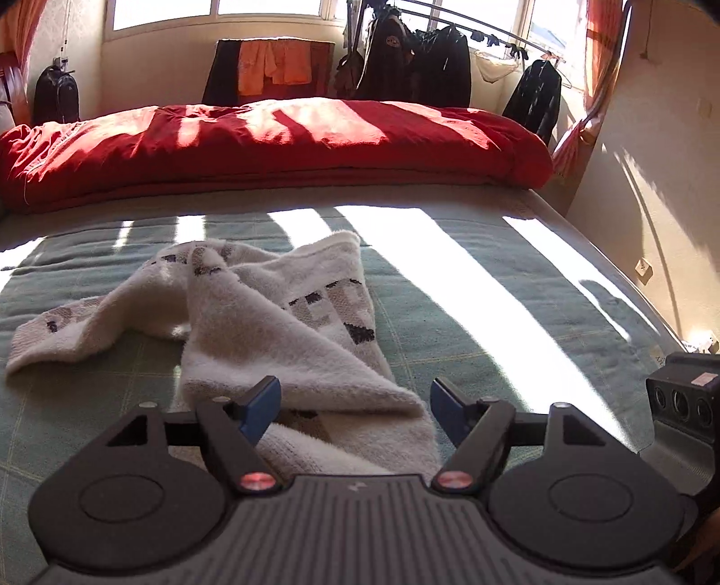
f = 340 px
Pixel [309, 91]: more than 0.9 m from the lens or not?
Yes
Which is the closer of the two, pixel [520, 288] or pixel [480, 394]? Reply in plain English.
Of pixel [480, 394] and pixel [520, 288], the one nearer the lens is pixel [480, 394].
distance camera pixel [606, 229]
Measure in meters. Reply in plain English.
Pixel [606, 229] is at a depth of 1.54 m.
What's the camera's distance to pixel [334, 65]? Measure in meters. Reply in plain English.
Pixel [334, 65] appears at a camera distance of 1.67 m.
